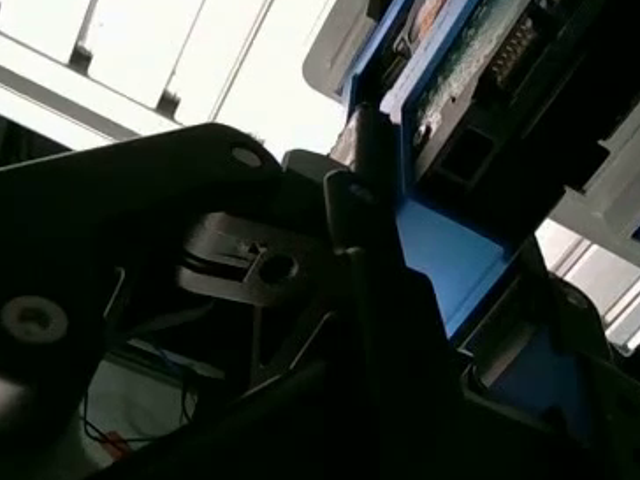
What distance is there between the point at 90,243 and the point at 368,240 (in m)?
0.038

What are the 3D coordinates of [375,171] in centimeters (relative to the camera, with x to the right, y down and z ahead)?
(1.0, -1.3, 12.8)

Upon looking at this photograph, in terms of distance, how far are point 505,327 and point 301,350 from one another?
0.156 ft

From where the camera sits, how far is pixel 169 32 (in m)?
0.290

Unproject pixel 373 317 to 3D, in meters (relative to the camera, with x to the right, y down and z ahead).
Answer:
(0.007, 0.009, 0.083)

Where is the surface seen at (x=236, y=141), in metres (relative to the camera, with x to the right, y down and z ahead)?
(-0.013, -0.016, 0.112)

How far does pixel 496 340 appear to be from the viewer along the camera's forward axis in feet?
0.417

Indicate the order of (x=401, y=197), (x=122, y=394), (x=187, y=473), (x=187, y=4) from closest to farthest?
(x=187, y=473), (x=401, y=197), (x=187, y=4), (x=122, y=394)

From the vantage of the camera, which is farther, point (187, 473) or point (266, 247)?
point (266, 247)

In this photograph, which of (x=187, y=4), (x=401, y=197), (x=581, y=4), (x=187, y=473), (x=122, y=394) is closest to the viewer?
(x=187, y=473)

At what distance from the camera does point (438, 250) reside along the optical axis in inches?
4.91

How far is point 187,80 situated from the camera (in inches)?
11.80

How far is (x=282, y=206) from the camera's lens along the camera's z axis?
0.365 feet

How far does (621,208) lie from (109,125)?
0.227 meters

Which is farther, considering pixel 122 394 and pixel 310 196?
pixel 122 394

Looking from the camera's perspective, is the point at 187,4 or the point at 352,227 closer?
the point at 352,227

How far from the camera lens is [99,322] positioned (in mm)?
75

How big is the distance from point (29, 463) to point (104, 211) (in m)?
0.032

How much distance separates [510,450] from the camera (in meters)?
0.081

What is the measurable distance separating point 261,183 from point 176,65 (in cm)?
20.8

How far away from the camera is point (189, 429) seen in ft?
0.231

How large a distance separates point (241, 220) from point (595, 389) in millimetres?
55

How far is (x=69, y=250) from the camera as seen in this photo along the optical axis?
8.1cm
